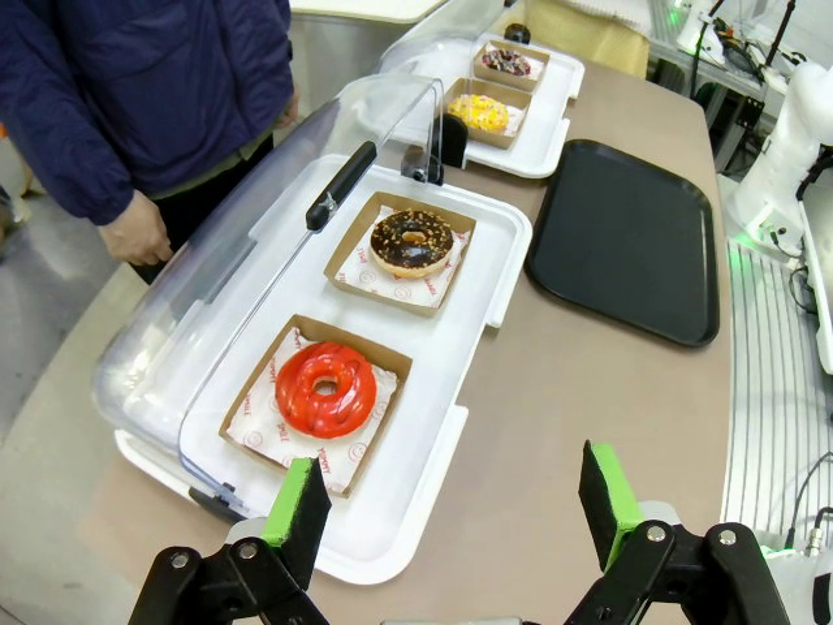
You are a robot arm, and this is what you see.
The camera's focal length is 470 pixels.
Q: How does the black tray at pixel column 622, row 241 compare with the red-glazed donut at pixel column 319, row 416 in distance from the camera? Answer closer or farther.
A: Farther
Q: Is the measured width of the red-glazed donut at pixel column 319, row 416 above 0.14 meters? (Y/N)
A: N
Q: Which way, left or right, should the black tray at pixel column 622, row 241 be dragged across the image to reach the small brown cardboard holder at pixel column 314, row 331?
A: Left
Q: Which direction on screen, down or up, brings the black tray at pixel column 622, row 241 to the red-glazed donut at pixel column 319, row 416?
A: Down
Q: relative to the black tray at pixel column 622, row 241, is the red-glazed donut at pixel column 319, row 416 left or right in the picture?
A: Left
